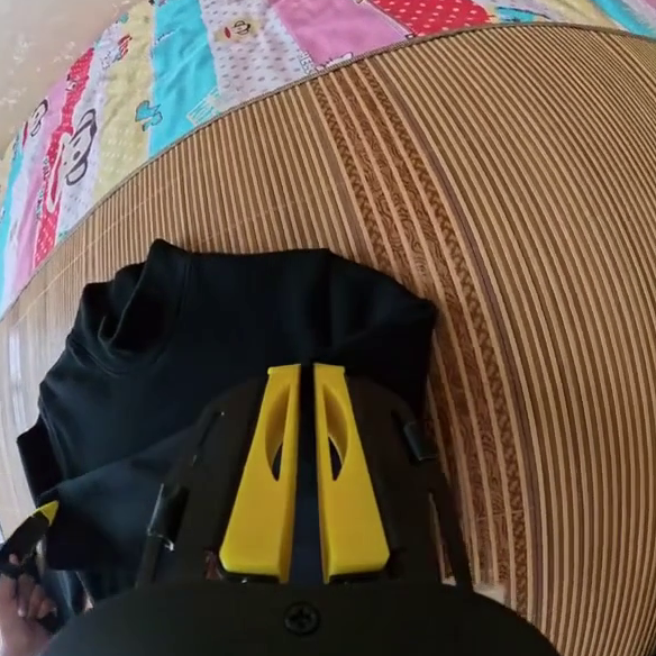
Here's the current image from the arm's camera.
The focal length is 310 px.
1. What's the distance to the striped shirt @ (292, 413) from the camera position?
No striped shirt in view, so I can't say.
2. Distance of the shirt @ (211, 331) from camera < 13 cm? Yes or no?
no
